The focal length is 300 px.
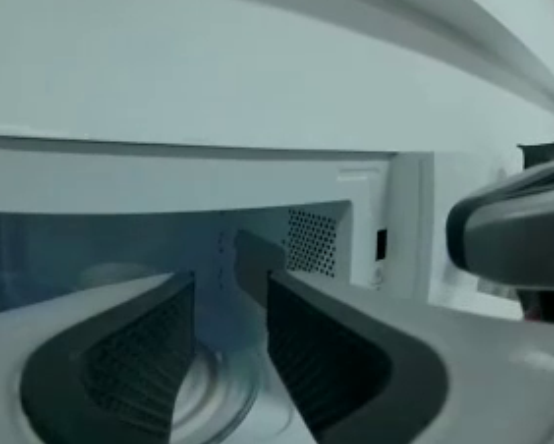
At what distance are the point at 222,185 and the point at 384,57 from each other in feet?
2.414

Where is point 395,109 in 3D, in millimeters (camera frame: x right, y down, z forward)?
(322, -281, 725)

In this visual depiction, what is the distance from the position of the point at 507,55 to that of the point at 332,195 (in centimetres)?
161.3

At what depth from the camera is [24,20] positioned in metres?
0.278

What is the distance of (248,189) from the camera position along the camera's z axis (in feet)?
0.509

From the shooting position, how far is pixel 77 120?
0.363 metres

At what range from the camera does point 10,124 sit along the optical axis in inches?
12.31

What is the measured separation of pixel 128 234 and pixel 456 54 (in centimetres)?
117.0

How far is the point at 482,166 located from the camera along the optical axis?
0.238 metres

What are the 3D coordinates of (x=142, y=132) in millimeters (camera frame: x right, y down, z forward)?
(-211, -133, 418)

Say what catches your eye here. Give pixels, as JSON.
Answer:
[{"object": "round turntable", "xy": [215, 399]}]

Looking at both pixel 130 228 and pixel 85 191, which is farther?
pixel 130 228

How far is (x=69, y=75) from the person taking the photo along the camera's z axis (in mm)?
340

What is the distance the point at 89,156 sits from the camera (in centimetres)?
11.0

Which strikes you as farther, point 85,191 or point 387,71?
point 387,71

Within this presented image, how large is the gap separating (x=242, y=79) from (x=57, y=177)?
0.454m

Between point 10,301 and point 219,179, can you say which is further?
point 10,301

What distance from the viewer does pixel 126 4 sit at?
35.3cm
